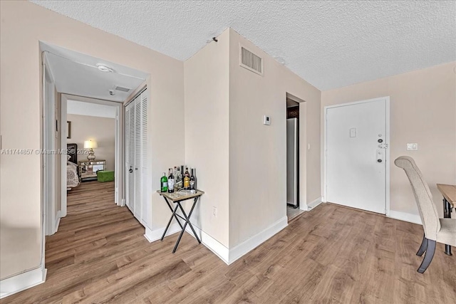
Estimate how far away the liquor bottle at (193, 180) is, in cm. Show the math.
Endpoints: (193, 168), (192, 189)
Real span ≈ 28.3 cm
Span in the image = √((193 − 192)² + (189 − 168)²) = 21 px
Focal length ≈ 180 px
Depth = focal length × real span ÷ span in the image = 180 × 28.3 ÷ 21 = 242.6 cm
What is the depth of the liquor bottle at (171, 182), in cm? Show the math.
Endpoints: (170, 168), (170, 192)
Real span ≈ 31.0 cm
Span in the image = 192 − 168 = 24 px
Depth = focal length × real span ÷ span in the image = 180 × 31.0 ÷ 24 = 232.5 cm
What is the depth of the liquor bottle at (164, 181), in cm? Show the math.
Endpoints: (164, 172), (164, 192)
Real span ≈ 25.6 cm
Span in the image = 192 − 172 = 20 px
Depth = focal length × real span ÷ span in the image = 180 × 25.6 ÷ 20 = 230.4 cm
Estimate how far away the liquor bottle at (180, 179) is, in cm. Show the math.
Endpoints: (180, 165), (178, 189)
Real span ≈ 33.0 cm
Span in the image = √((180 − 178)² + (189 − 165)²) = 24 px
Depth = focal length × real span ÷ span in the image = 180 × 33.0 ÷ 24 = 247.5 cm
